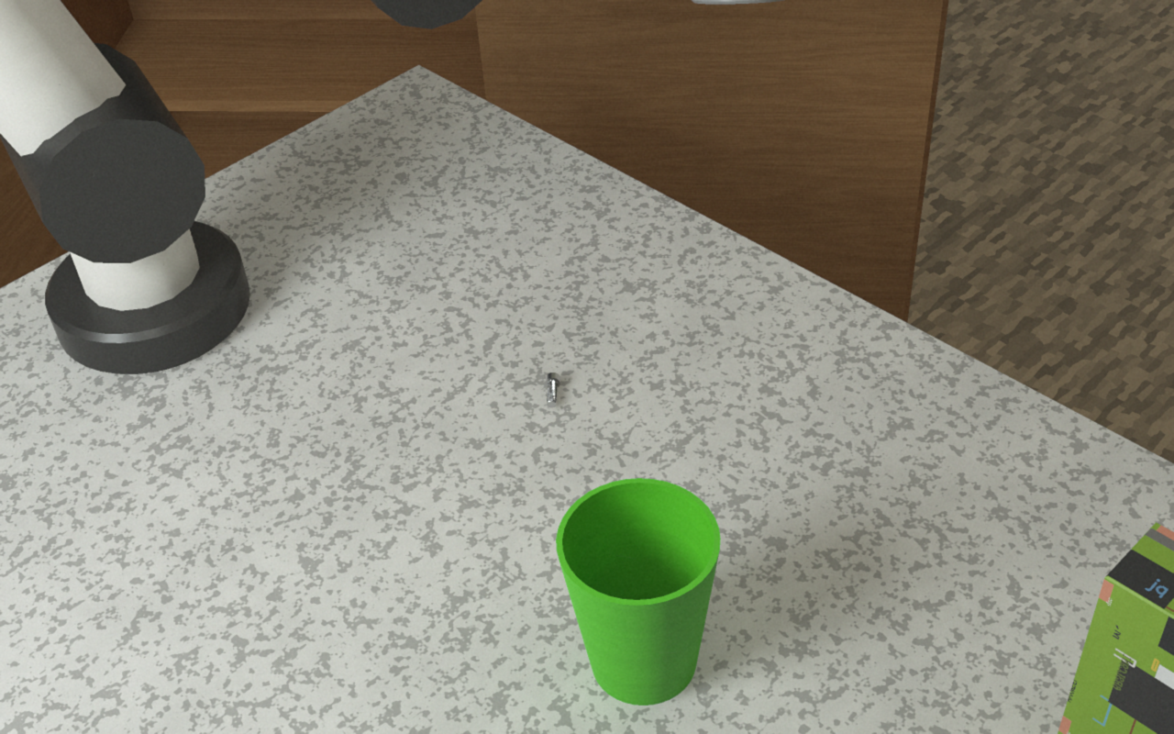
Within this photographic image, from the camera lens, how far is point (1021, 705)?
2.330 feet

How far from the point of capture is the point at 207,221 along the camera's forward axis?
1043 mm

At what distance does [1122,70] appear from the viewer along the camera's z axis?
2391mm

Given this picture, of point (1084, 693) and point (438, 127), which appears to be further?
point (438, 127)

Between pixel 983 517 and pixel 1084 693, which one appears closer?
pixel 1084 693

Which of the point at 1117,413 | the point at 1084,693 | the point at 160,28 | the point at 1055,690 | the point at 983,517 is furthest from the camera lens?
the point at 1117,413

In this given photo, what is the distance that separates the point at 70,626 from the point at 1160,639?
55.2 centimetres

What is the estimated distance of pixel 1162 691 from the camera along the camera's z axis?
1.889ft

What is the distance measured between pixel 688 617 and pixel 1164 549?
0.213 metres

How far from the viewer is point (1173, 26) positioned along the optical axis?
2483 millimetres

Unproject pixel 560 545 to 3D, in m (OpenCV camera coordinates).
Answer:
(-0.012, 0.084, 0.675)

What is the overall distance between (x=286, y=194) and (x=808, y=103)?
0.559 m

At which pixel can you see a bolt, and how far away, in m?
(552, 388), 0.884 m

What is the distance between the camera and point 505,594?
2.554 feet

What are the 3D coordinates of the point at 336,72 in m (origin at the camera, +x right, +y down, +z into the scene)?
(-0.262, -0.307, 1.496)

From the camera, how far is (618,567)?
73.2 centimetres

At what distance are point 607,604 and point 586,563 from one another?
6.4cm

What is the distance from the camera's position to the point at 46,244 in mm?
1473
